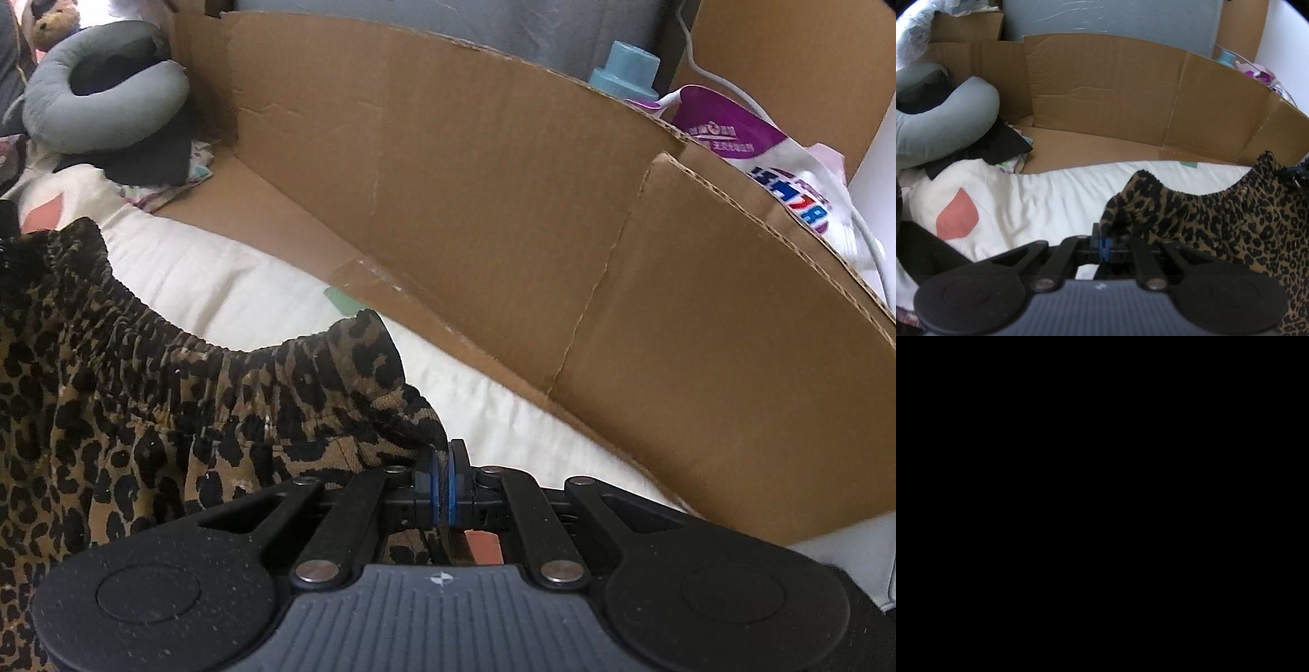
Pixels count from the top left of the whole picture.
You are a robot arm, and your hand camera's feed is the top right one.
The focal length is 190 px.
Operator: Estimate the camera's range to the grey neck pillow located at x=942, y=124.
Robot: 19.3 cm
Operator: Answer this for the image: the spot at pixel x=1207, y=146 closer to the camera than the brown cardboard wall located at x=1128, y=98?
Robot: no
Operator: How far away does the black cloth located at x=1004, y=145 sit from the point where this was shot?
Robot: 29.5 cm
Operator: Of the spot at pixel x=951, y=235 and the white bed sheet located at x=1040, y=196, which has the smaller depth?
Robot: the spot at pixel x=951, y=235
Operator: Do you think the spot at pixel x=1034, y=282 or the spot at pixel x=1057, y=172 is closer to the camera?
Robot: the spot at pixel x=1034, y=282
